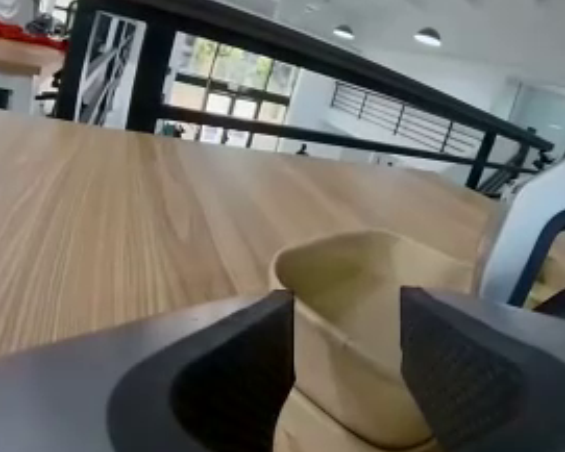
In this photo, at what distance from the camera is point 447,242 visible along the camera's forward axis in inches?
17.40

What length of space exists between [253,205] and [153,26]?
42.9 cm

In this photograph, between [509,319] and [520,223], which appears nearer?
[509,319]

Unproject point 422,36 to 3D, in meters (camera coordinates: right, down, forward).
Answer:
(2.438, -3.338, 4.549)

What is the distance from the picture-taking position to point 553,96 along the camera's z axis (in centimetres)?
405.9

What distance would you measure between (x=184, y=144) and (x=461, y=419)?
1.804 ft

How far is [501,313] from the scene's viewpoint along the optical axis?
74 mm

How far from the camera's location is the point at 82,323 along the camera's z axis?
196 millimetres

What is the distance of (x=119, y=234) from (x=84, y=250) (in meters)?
0.039

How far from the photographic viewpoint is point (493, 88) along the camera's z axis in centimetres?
480.1

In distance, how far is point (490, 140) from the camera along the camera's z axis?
123.3cm

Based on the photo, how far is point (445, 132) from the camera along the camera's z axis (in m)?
5.712

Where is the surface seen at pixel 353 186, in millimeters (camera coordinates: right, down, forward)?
(132, -72, 584)

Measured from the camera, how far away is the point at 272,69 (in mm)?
6589

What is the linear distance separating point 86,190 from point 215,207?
0.142 m

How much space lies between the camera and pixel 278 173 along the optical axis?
0.539 m

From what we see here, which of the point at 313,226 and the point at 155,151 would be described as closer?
the point at 313,226

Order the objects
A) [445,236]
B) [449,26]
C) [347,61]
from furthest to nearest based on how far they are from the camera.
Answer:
[449,26], [347,61], [445,236]

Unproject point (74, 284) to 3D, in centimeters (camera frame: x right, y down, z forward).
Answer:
(-14.7, 4.7, 22.0)

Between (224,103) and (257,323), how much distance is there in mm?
7348

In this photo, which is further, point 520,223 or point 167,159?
point 167,159

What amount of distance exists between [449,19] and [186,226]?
23.049ft

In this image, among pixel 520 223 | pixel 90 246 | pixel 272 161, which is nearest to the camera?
pixel 520 223
